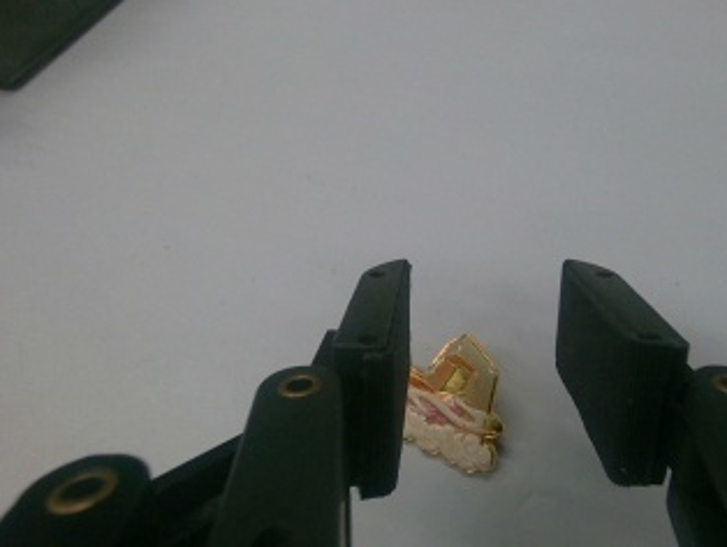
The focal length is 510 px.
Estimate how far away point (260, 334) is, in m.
0.157
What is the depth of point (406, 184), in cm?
18.6
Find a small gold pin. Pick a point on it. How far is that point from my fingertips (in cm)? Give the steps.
Where the fingertips would meet: at (469, 298), depth: about 11.2 cm
Small gold pin: at (457, 413), depth: about 12.9 cm
Ahead = object depth - fingertip depth = 12.9 - 11.2 = 1.7 cm
Right of the fingertips: about -0.2 cm
Down from the fingertips: about 3.1 cm
Straight-line distance = sqrt(ahead^2 + right^2 + down^2) = sqrt(1.7^2 + (-0.2)^2 + 3.1^2) = 3.5 cm
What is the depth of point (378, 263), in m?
0.167
